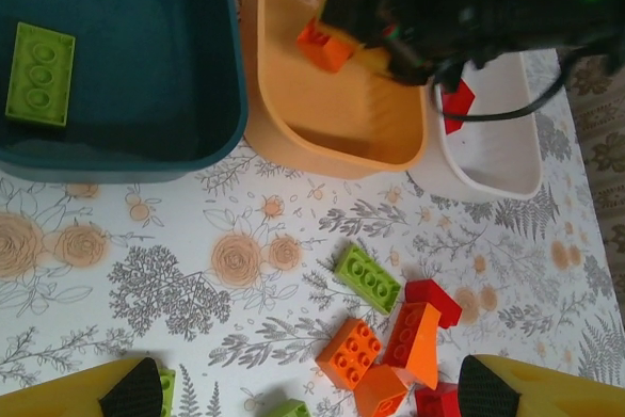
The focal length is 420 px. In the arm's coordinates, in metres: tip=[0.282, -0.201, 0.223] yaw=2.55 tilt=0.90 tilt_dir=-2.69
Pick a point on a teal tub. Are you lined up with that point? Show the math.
Teal tub: pixel (170, 148)
Spot straight below the gripper: (132, 360)
Error right in the image ≈ 0.011 m
Error up in the image ≈ 0.147 m
Image right, in the arm's axes = (cos(yaw), sin(yaw)) = (cos(2.55), sin(2.55)) = (-0.830, 0.558)
Image up, in the arm's axes = (-sin(yaw), cos(yaw)) = (-0.558, -0.830)
Move = error right × image right + error up × image up = 0.011 × (-0.830, 0.558) + 0.147 × (-0.558, -0.830) = (-0.091, -0.116) m
Goal = tip + move = (0.282, -0.201) + (-0.091, -0.116) = (0.191, -0.317) m
Distance to move = √((-0.091)² + (-0.116)²) = 0.147 m
Lined up (within 0.02 m)? 0.147 ≥ 0.02, so no
